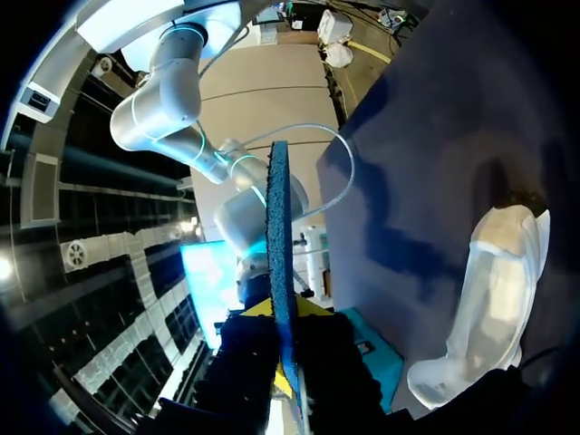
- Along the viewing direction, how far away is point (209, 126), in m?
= 1.91
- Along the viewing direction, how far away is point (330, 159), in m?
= 0.72
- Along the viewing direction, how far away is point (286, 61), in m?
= 1.91
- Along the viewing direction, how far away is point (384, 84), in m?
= 0.28
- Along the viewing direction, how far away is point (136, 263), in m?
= 3.75
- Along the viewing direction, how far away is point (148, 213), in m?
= 4.57
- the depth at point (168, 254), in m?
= 5.21
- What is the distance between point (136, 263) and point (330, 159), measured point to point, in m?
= 5.29
